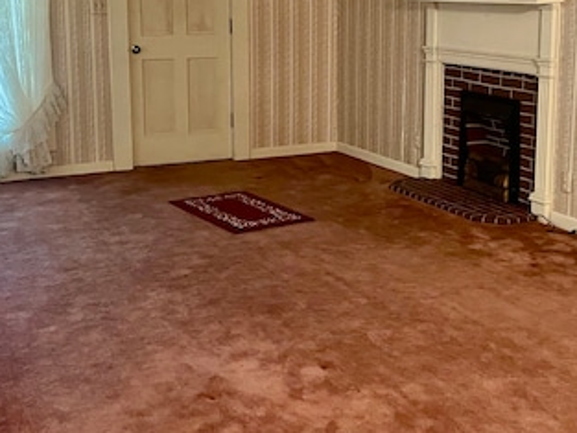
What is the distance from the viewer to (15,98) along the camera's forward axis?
6.02 m

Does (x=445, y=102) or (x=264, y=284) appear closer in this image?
(x=264, y=284)

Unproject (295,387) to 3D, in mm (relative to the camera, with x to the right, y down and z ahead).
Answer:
(28, 583, 3110)

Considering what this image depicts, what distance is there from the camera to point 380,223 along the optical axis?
16.7ft

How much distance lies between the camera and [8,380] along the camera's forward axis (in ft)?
10.6

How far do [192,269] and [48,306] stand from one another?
73 cm

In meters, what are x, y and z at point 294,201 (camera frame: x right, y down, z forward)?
(0.04, -0.10, 5.63)

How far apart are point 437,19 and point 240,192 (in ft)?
5.71

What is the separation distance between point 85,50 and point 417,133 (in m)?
2.42

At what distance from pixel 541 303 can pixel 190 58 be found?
3.72m

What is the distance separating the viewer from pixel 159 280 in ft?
13.8

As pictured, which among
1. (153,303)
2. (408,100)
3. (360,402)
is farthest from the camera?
(408,100)

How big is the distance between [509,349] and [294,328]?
2.79 feet

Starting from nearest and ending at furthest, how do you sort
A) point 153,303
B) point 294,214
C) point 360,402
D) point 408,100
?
point 360,402 → point 153,303 → point 294,214 → point 408,100

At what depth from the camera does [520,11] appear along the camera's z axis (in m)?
4.96

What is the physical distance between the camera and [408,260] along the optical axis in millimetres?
4435

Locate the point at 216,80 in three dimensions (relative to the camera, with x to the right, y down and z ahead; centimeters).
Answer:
(-55, -105, 680)

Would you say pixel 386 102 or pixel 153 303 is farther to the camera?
pixel 386 102

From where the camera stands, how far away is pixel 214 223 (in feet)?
16.8

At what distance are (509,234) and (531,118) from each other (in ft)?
2.42

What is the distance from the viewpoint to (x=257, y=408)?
2.98 metres

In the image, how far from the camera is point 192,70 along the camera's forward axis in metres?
6.69

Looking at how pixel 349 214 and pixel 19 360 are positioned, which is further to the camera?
pixel 349 214
